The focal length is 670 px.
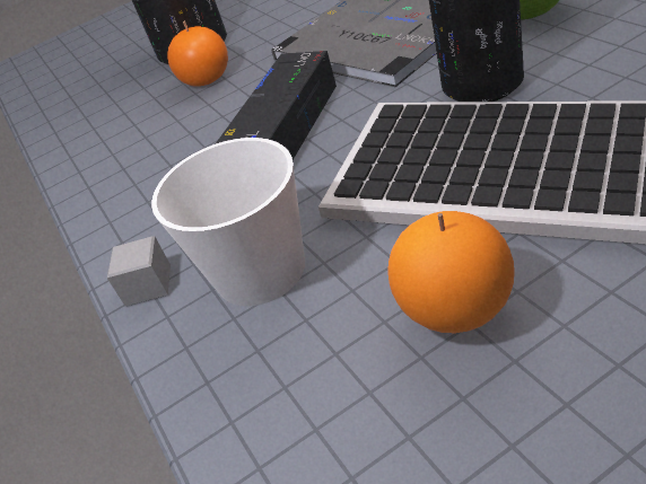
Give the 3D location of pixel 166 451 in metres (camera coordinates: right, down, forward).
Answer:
(-0.084, 0.113, 0.359)

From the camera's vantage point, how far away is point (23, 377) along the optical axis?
53.04 inches

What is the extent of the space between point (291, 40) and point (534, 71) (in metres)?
0.251

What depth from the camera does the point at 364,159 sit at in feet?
1.586

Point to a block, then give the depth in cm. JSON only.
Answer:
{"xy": [139, 271], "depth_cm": 43.4}

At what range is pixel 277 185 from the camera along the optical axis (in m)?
0.432

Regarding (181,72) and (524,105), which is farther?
(181,72)

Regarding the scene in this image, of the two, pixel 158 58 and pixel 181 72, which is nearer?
pixel 181 72

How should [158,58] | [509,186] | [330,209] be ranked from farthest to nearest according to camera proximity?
[158,58] → [330,209] → [509,186]

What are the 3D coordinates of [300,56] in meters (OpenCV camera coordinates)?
(-0.019, -0.163, 0.586)

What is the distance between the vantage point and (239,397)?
0.374 meters

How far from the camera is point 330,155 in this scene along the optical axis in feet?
1.735

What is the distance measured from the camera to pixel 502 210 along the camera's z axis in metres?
0.413

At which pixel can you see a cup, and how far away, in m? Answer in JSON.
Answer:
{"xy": [245, 244], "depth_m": 0.379}

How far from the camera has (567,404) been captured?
1.061 feet

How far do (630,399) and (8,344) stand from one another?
4.576ft

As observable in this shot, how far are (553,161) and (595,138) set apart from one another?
1.35 inches

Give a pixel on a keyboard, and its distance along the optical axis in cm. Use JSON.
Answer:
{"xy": [577, 169], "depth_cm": 42.1}

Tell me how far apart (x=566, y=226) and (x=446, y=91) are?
0.610 feet

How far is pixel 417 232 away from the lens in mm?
349
